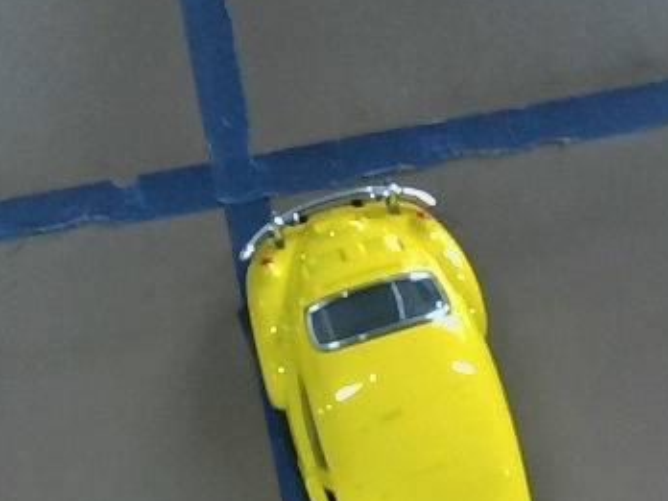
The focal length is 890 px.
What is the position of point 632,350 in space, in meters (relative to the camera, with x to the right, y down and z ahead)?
(0.067, 0.022, 0.202)

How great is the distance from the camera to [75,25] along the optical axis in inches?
7.56

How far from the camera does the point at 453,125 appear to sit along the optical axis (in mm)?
199

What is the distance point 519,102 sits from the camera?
201mm

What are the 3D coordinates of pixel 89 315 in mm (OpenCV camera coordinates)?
(-53, 14, 191)

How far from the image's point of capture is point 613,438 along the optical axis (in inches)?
7.91

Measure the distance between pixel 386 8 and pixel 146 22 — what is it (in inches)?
2.04

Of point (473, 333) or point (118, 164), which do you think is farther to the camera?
point (118, 164)

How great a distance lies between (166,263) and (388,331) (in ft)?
0.183

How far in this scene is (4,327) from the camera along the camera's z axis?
18.9 cm

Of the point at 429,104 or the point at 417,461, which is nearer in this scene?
the point at 417,461

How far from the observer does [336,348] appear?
164 mm

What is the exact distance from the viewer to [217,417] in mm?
193

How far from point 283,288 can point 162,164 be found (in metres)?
0.042

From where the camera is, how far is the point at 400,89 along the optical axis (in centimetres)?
19.8

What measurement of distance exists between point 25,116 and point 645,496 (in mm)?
160

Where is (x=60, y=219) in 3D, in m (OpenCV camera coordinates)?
(-0.059, -0.007, 0.190)

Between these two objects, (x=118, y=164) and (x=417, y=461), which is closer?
(x=417, y=461)

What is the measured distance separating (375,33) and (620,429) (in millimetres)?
103

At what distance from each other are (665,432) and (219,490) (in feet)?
0.330

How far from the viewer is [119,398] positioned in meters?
0.191
